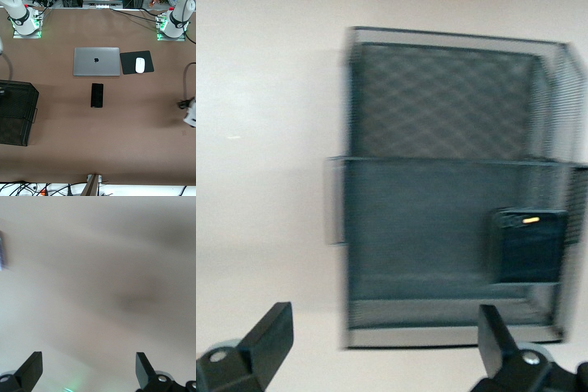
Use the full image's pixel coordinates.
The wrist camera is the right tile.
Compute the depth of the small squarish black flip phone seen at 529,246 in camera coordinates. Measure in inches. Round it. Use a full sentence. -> Along the camera's viewing axis, the small squarish black flip phone seen at 529,246 is 13 inches out.
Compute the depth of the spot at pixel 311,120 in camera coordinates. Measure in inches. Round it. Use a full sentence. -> Along the camera's viewing axis, the spot at pixel 311,120 is 17 inches out.
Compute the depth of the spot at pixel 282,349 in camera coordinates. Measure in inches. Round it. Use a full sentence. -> Along the camera's viewing axis, the spot at pixel 282,349 is 6 inches out.
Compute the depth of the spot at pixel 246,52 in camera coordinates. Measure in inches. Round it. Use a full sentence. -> Along the camera's viewing axis, the spot at pixel 246,52 is 16 inches out.
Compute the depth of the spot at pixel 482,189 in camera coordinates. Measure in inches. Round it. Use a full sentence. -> Along the camera's viewing axis, the spot at pixel 482,189 is 18 inches out.
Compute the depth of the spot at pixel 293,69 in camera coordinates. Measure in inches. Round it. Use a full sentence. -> Along the camera's viewing axis, the spot at pixel 293,69 is 16 inches out.
